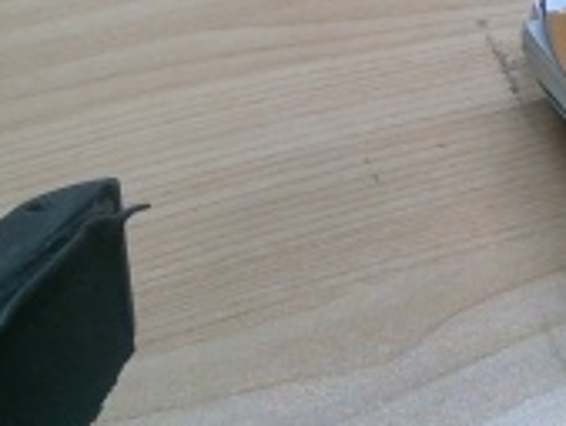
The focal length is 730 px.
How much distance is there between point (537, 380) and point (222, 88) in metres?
0.112

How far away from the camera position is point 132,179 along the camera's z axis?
0.617ft

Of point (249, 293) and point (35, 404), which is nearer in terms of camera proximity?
point (35, 404)

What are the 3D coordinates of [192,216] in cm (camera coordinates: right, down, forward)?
(-2.1, 0.1, 17.8)

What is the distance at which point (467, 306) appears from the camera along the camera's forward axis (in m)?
0.152

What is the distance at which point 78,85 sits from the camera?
0.211 meters

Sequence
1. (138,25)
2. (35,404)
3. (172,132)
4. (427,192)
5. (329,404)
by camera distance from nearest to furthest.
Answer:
(35,404)
(329,404)
(427,192)
(172,132)
(138,25)

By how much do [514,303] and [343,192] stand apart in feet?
0.158

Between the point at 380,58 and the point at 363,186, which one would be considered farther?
the point at 380,58

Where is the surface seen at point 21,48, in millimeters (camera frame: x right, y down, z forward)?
(-77, -49, 224)

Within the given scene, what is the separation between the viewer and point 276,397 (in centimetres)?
15.0

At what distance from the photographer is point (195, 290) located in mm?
167

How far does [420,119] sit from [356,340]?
2.45 inches

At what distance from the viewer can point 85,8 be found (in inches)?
9.04

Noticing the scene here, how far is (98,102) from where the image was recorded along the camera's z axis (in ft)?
0.673

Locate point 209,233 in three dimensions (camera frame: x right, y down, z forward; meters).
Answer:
(-0.017, 0.004, 0.175)

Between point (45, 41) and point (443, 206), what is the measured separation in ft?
0.431

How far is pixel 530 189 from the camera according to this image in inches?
6.52

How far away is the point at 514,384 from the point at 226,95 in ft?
0.349

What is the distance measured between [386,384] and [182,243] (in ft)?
0.192

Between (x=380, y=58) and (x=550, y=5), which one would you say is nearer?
(x=550, y=5)

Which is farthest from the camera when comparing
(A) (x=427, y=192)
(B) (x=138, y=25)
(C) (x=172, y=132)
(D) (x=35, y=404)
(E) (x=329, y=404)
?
(B) (x=138, y=25)

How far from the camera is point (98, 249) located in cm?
8.7
